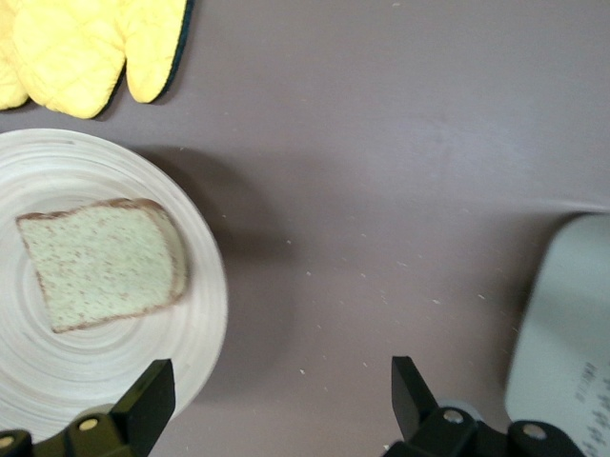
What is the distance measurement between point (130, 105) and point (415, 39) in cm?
30.1

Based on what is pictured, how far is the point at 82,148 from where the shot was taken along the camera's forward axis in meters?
0.347

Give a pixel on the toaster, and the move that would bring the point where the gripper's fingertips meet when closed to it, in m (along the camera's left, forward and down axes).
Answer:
(566, 333), offset (-0.234, 0.150, 0.030)

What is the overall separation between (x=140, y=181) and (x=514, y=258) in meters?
0.389

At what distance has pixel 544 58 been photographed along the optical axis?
0.349 m

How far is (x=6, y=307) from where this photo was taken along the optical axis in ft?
1.330

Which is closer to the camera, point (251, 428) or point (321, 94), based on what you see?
point (321, 94)

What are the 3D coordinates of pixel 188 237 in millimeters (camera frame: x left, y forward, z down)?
(119, 370, 8)

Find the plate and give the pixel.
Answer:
[95,382]

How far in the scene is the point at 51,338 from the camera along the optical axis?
41.7cm

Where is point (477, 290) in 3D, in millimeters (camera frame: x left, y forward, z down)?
(-185, 397, 66)

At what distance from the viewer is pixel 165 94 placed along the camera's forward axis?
1.266 feet

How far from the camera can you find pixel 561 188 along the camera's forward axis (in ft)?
1.212

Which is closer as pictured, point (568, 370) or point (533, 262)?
point (568, 370)

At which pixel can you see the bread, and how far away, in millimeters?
(101, 275), 364 millimeters

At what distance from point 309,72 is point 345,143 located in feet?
0.259

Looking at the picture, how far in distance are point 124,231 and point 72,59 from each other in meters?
0.183

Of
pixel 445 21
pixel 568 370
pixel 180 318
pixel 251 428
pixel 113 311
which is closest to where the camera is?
pixel 568 370

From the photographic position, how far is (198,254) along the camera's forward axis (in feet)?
1.227

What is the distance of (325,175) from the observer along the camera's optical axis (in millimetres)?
388
